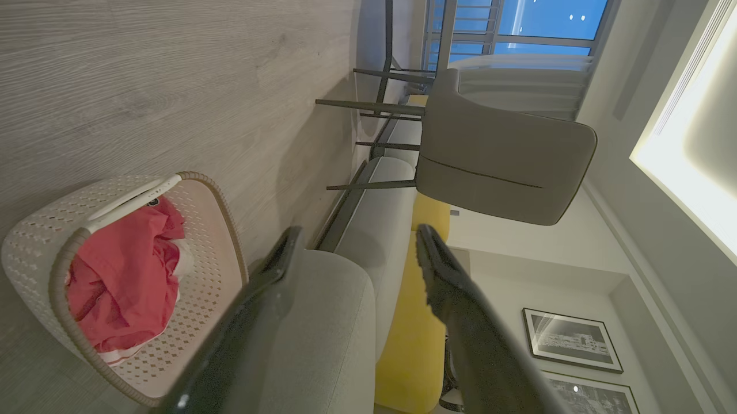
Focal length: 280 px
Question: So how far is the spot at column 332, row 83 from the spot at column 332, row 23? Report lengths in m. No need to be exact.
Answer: roughly 0.22 m

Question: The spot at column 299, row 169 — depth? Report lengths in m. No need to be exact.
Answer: Somewhere near 0.98 m.

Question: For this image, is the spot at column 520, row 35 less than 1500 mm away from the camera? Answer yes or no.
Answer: No.

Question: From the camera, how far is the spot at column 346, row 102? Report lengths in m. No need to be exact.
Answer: Roughly 1.04 m from the viewpoint.

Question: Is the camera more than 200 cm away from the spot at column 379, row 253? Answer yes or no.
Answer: No.

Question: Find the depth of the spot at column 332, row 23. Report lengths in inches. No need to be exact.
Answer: Approximately 43 in.

